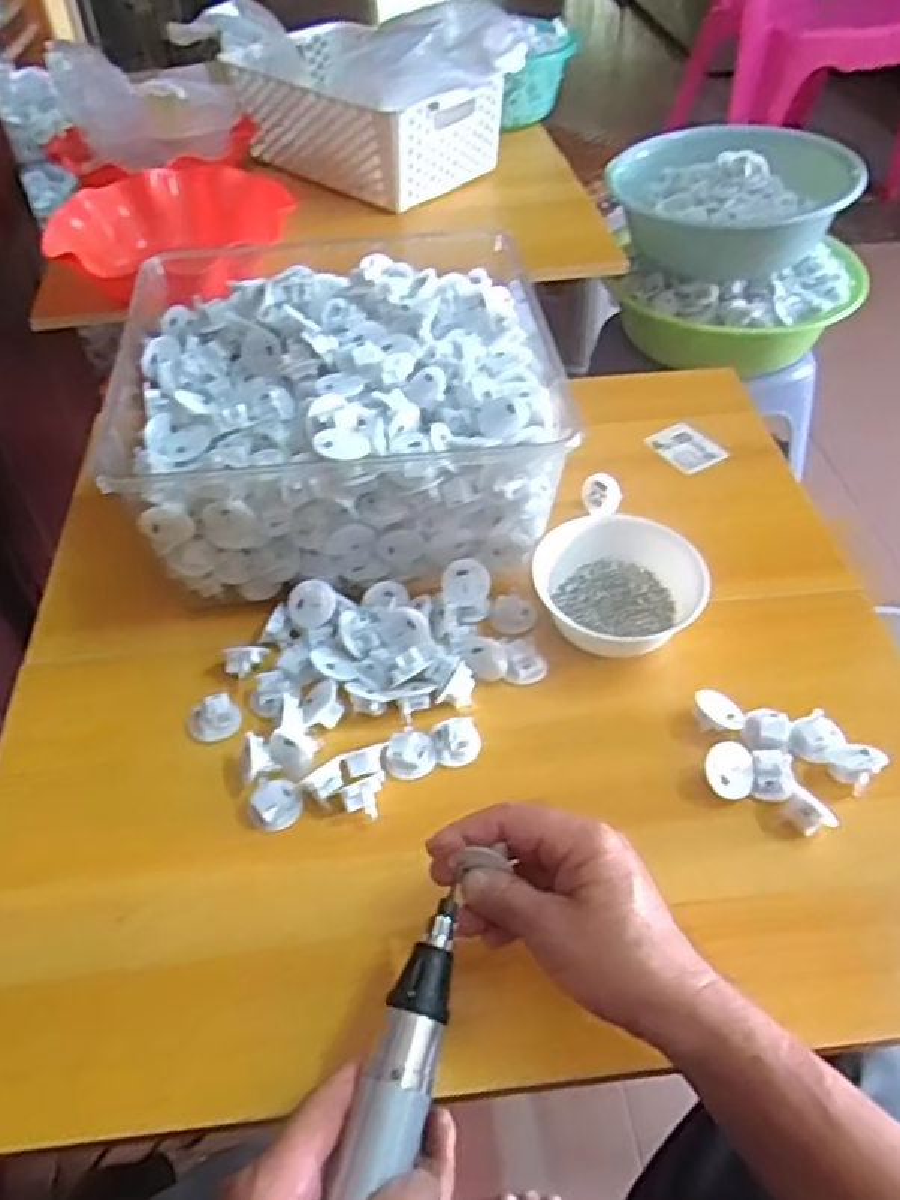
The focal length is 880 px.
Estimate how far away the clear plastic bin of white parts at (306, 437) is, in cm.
66.3
